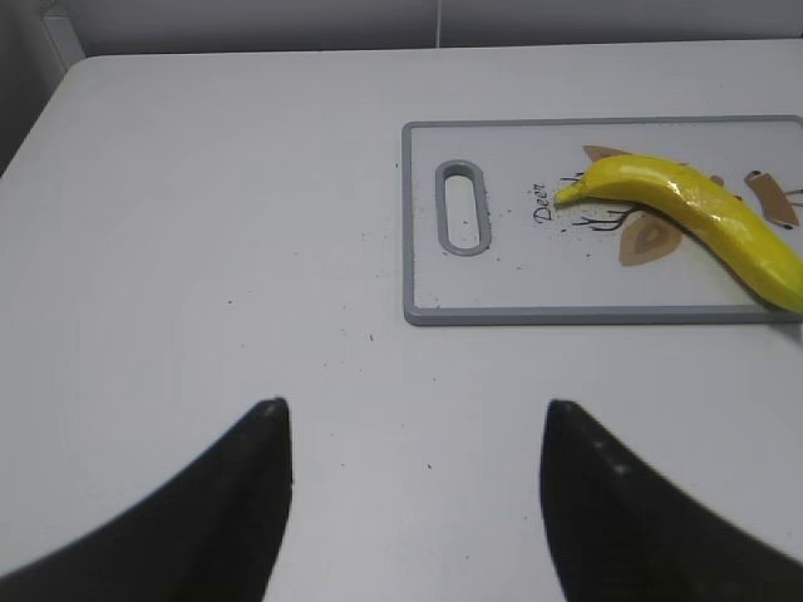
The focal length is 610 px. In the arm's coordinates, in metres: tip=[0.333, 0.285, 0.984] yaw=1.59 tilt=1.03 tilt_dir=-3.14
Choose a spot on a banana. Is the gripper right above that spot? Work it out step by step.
Banana: at (690, 217)
Spot straight below the gripper: below the image
Offset right in the image: about 0.210 m
Offset up in the image: about 0.272 m
Image right, in the arm's axes = (cos(yaw), sin(yaw)) = (cos(1.59), sin(1.59)) = (-0.019, 1.000)
Image up, in the arm's axes = (-sin(yaw), cos(yaw)) = (-1.000, -0.019)
Move = offset right * image right + offset up * image up = 0.210 * (-0.019, 1.000) + 0.272 * (-1.000, -0.019) = (-0.276, 0.205) m
New position = tip + move = (0.333, 0.285) + (-0.276, 0.205) = (0.057, 0.490) m
Length of the move = sqrt((-0.276)^2 + 0.205^2) = 0.344 m
Lined up (within 0.02 m)? 0.344 >= 0.02, so no
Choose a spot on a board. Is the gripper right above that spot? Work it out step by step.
Board: at (502, 281)
Spot straight below the gripper: below the image
Offset right in the image: about 0.072 m
Offset up in the image: about 0.227 m
Image right, in the arm's axes = (cos(yaw), sin(yaw)) = (cos(1.59), sin(1.59)) = (-0.019, 1.000)
Image up, in the arm's axes = (-sin(yaw), cos(yaw)) = (-1.000, -0.019)
Move = offset right * image right + offset up * image up = 0.072 * (-0.019, 1.000) + 0.227 * (-1.000, -0.019) = (-0.228, 0.068) m
New position = tip + move = (0.333, 0.285) + (-0.228, 0.068) = (0.105, 0.353) m
Length of the move = sqrt((-0.228)^2 + 0.068^2) = 0.238 m
Lined up (within 0.02 m)? 0.238 >= 0.02, so no
